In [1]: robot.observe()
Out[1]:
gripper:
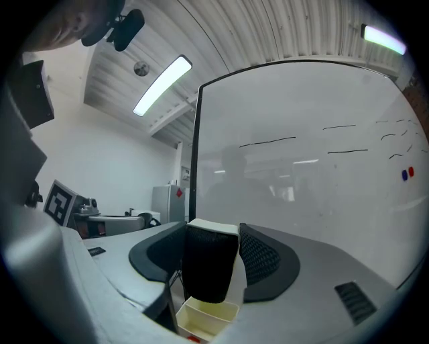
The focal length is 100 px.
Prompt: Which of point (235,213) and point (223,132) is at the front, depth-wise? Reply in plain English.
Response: Of the two, point (235,213) and point (223,132), the one nearest the camera is point (235,213).

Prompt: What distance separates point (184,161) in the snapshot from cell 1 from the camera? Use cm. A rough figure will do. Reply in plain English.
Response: Point (184,161) in the snapshot from cell 1 sits 306 cm from the camera.

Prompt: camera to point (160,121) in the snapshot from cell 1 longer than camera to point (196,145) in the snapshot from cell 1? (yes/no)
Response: Yes.

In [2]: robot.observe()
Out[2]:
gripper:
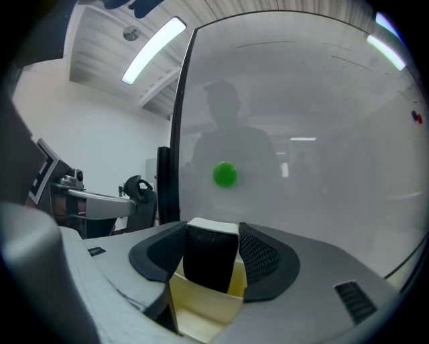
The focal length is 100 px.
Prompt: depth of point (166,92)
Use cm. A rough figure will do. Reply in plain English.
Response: In this image, the depth of point (166,92) is roughly 195 cm.

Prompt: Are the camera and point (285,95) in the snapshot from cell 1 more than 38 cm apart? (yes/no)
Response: No.

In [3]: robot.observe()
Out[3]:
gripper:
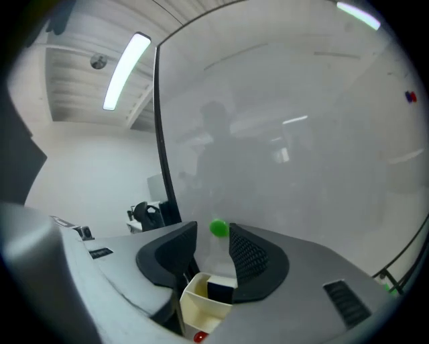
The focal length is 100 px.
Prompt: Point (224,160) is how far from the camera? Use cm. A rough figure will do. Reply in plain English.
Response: The distance between the lens and point (224,160) is 15 cm.

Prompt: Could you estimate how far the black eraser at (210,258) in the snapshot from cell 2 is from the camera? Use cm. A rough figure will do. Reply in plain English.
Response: The black eraser at (210,258) in the snapshot from cell 2 appears at a camera distance of 8 cm.

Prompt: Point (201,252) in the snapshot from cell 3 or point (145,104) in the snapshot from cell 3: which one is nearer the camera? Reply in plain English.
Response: The nearer to the camera, of point (201,252) in the snapshot from cell 3 and point (145,104) in the snapshot from cell 3, is point (201,252) in the snapshot from cell 3.

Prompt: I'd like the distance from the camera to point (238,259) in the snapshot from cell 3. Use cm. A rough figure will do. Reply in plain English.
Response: Point (238,259) in the snapshot from cell 3 lies at roughly 8 cm from the camera.

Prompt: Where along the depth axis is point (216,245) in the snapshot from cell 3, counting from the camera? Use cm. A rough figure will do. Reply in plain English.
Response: Point (216,245) in the snapshot from cell 3 is at a depth of 16 cm.

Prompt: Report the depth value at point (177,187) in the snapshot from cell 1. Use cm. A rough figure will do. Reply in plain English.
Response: By my estimate, point (177,187) in the snapshot from cell 1 is 215 cm from the camera.

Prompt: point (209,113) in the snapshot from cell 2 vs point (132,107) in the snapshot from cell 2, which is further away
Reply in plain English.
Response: Of point (209,113) in the snapshot from cell 2 and point (132,107) in the snapshot from cell 2, the camera is farther from point (132,107) in the snapshot from cell 2.

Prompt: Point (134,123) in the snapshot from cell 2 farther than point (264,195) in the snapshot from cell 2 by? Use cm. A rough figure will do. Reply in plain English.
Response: With point (264,195) in the snapshot from cell 2 set to zero depth, point (134,123) in the snapshot from cell 2 sits at 184 cm.

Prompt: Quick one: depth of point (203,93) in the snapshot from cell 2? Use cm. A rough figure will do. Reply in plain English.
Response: Measured from the camera, point (203,93) in the snapshot from cell 2 is 15 cm away.

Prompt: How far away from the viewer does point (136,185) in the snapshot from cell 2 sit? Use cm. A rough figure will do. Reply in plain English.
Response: The scene depth at point (136,185) in the snapshot from cell 2 is 56 cm.

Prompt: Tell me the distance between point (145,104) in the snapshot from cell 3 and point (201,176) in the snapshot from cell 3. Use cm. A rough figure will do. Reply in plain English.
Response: The real-world distance between point (145,104) in the snapshot from cell 3 and point (201,176) in the snapshot from cell 3 is approximately 239 cm.

